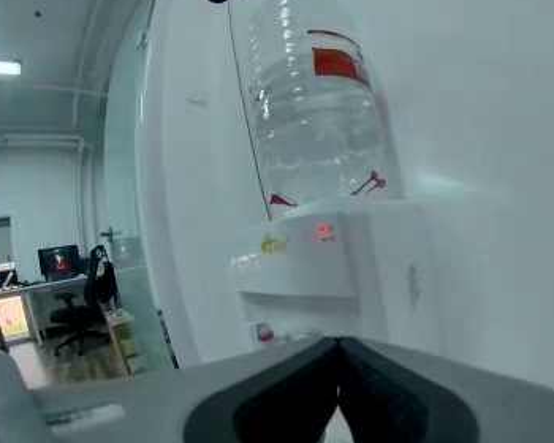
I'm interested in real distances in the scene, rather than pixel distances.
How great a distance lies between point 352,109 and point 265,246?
264mm

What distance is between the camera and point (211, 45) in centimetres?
102.3

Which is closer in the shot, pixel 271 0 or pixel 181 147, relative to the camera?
pixel 271 0

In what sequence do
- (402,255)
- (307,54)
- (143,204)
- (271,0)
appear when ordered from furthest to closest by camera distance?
(143,204), (271,0), (307,54), (402,255)

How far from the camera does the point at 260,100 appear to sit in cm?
42.9

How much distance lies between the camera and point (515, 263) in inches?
12.37

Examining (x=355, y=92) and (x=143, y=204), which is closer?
(x=355, y=92)

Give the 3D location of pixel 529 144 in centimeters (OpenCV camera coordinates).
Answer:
(46.4, -14.9, 27.9)

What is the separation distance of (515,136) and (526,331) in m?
0.404

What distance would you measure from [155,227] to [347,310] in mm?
750

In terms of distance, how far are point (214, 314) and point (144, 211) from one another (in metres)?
0.445

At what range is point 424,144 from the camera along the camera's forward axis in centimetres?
43.3

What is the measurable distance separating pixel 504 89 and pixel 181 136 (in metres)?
1.038

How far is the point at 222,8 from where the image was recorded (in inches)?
38.34

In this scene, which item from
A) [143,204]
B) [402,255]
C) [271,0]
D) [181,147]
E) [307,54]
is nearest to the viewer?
[402,255]

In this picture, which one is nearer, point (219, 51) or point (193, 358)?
point (193, 358)

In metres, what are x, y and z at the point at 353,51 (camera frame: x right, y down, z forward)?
(0.131, -0.327, 0.380)

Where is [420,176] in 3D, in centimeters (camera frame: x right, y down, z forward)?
(30.4, -9.9, 44.7)

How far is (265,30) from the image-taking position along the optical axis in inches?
16.84

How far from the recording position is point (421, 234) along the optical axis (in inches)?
15.57

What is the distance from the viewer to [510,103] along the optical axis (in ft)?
0.965

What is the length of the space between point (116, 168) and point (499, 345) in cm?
150.6

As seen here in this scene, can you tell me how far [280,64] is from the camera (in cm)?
38.8
